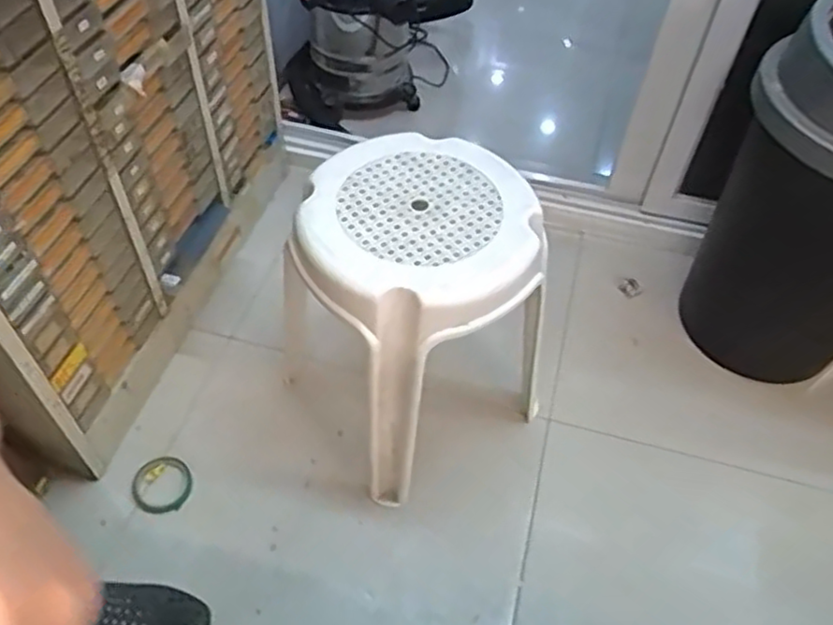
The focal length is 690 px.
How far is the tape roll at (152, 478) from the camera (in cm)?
109.7
